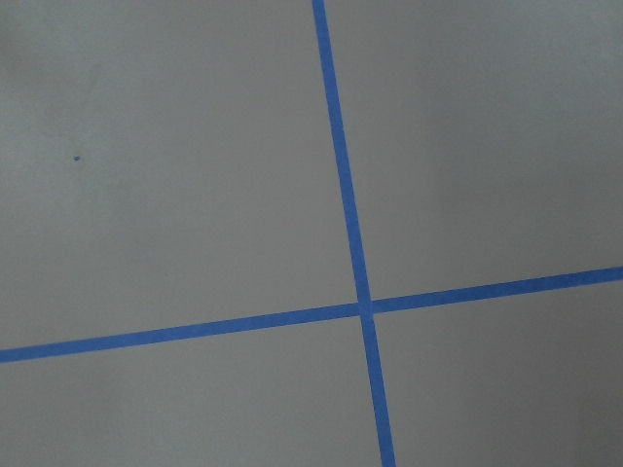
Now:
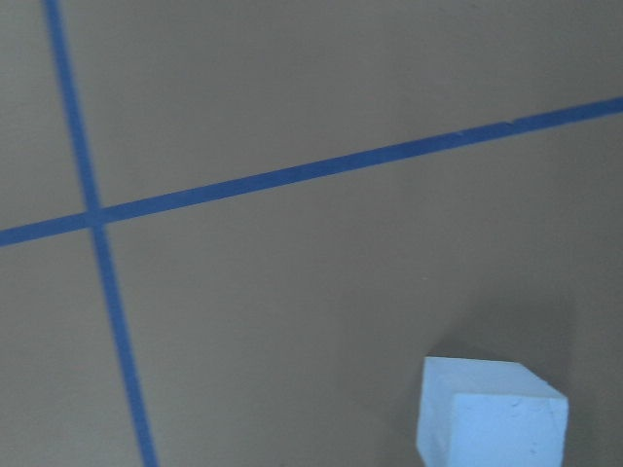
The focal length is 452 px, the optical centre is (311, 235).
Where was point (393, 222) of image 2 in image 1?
[612, 351]
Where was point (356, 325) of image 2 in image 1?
[574, 439]
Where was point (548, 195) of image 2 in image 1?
out of view
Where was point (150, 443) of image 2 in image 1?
out of view
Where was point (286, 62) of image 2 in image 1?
[527, 210]
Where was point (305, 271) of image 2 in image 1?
[531, 385]
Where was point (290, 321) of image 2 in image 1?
[514, 427]
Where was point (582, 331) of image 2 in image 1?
out of view
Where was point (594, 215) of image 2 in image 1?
out of view
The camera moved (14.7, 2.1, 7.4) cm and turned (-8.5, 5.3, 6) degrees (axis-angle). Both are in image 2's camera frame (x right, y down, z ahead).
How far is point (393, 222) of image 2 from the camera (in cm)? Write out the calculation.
Same point in image 1: (612, 351)
Lens distortion: small
Without the rotation = (612, 351) rotated by (8.5, -5.3, -6) degrees = (556, 250)
Parallax in x = 556 - 393 = 163 px
Pixels from centre = 556 - 311 = 245 px
Depth = (focal length · move right - pixels from centre · move ahead) / parallax = (452 · 14.7 - 245 · 7.4) / 163 = (6644.4 - 1813) / 163 = 4831.4 / 163 = 29.6 cm
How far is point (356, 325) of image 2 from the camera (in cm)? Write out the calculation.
Same point in image 1: (574, 439)
Lens distortion: small
Without the rotation = (574, 439) rotated by (8.5, -5.3, -6) degrees = (524, 332)
Parallax in x = 524 - 356 = 168 px
Pixels from centre = 524 - 311 = 213 px
Depth = (focal length · move right - pixels from centre · move ahead) / parallax = (452 · 14.7 - 213 · 7.4) / 168 = (6644.4 - 1576.2) / 168 = 5068.2 / 168 = 30.2 cm
